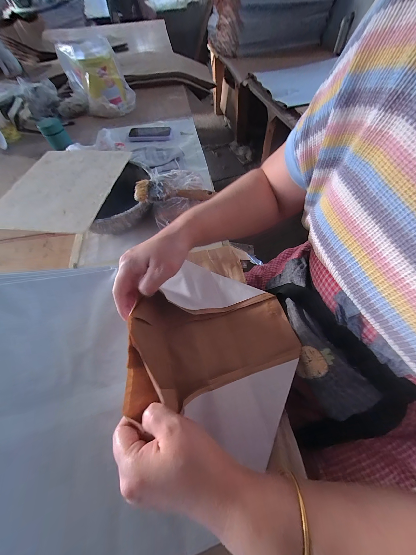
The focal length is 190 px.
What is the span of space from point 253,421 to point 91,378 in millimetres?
215

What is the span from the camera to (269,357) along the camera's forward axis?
0.890 feet

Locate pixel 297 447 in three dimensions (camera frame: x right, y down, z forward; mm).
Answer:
(115, 219, 246)

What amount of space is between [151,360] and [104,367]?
0.223 feet

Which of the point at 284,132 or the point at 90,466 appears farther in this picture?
the point at 284,132

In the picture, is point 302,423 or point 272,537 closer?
point 272,537

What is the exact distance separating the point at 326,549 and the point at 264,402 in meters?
0.12

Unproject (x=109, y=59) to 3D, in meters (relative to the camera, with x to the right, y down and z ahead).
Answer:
(-0.367, -0.815, 0.715)

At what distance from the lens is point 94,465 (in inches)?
8.45

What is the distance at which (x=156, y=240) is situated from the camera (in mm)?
225

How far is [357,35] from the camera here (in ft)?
0.55

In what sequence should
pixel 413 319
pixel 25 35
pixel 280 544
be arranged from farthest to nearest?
1. pixel 25 35
2. pixel 413 319
3. pixel 280 544

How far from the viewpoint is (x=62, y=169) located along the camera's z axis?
46.3 centimetres

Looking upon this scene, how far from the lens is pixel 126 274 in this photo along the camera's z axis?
0.22 meters

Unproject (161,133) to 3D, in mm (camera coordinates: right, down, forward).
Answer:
(-168, -525, 696)

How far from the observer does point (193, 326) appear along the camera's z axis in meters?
0.29

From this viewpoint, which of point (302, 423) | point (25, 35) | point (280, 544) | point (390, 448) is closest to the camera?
point (280, 544)

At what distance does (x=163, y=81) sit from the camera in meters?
0.95

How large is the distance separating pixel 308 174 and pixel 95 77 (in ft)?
3.07

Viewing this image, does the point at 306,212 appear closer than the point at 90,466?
No

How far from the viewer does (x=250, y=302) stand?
1.016 ft

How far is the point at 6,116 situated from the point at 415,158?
1.20 meters

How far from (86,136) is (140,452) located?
3.407 ft
